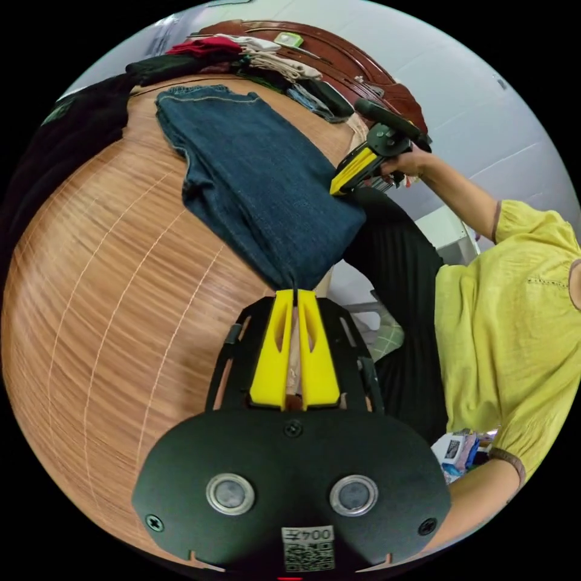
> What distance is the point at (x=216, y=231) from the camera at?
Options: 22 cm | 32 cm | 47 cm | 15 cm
15 cm
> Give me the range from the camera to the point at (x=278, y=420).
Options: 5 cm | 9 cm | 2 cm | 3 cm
5 cm
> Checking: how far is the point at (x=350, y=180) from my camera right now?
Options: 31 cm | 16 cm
16 cm
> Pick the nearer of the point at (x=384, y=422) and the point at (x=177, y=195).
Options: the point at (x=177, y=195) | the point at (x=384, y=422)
the point at (x=384, y=422)
